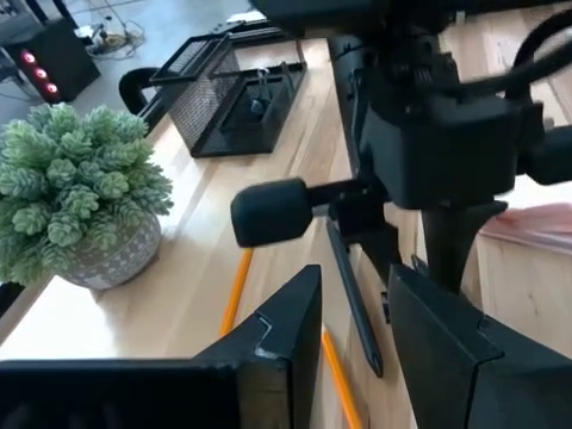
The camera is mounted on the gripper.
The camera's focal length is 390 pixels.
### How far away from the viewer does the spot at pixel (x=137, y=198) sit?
317 mm

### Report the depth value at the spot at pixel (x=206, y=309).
314 mm

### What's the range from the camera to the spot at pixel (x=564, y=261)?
248 mm

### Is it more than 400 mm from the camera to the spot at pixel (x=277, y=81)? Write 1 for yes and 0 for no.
1

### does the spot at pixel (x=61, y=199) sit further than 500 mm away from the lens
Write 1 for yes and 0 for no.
0

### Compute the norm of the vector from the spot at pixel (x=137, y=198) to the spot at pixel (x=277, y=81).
257 mm

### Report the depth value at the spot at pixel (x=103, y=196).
294 mm

